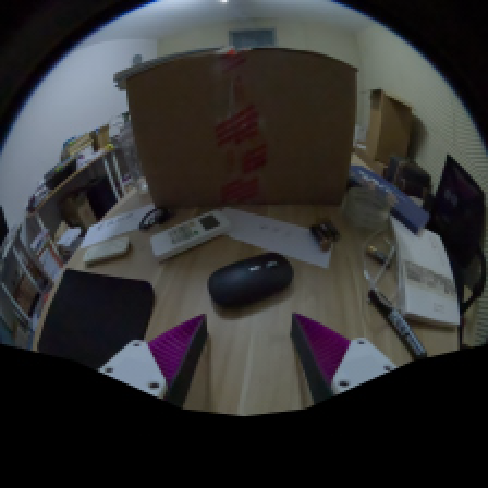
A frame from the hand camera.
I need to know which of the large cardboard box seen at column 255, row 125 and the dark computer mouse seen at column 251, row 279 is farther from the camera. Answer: My answer is the large cardboard box.
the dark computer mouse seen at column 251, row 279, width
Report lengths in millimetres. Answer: I'd put it at 49 millimetres.
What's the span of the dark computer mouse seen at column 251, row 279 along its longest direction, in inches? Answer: About 4 inches, I think.
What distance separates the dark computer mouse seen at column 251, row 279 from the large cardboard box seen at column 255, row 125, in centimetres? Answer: It comes to 23 centimetres.
